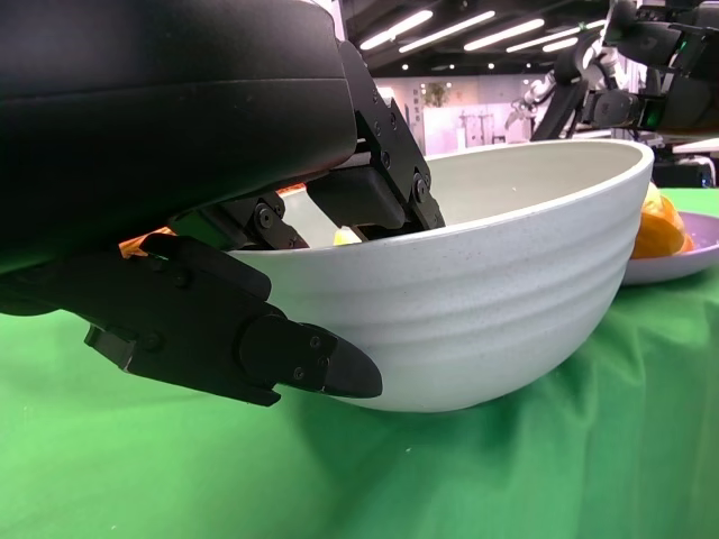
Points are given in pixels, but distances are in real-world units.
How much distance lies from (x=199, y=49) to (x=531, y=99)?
2.659m

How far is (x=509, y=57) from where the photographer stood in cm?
597.8

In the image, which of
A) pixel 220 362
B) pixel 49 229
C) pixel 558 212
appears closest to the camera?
pixel 49 229

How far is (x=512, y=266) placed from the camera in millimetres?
115

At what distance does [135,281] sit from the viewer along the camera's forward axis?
0.253 ft

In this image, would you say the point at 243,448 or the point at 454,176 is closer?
the point at 243,448

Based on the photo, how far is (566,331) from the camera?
14.4 cm

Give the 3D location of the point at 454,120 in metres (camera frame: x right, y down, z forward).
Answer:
(1.170, -2.019, 5.874)

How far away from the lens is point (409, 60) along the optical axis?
233.80 inches

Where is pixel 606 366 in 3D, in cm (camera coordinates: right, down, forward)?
(11.8, 4.7, 21.5)

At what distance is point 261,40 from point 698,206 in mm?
616

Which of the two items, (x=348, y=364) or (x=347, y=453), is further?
(x=347, y=453)

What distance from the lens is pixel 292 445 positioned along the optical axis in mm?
187

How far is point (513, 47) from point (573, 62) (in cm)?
468.8

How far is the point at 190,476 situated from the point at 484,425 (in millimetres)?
123

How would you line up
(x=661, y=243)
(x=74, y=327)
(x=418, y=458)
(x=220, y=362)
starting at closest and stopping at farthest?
1. (x=220, y=362)
2. (x=418, y=458)
3. (x=661, y=243)
4. (x=74, y=327)

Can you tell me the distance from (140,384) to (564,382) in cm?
23.1

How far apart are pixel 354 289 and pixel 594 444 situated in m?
0.134

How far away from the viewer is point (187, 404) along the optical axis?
0.227 m

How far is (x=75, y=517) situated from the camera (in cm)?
16.2

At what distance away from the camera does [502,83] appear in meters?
5.778

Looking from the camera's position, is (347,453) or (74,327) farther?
(74,327)

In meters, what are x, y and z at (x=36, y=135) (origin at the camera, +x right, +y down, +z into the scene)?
(-0.040, -0.016, 0.052)
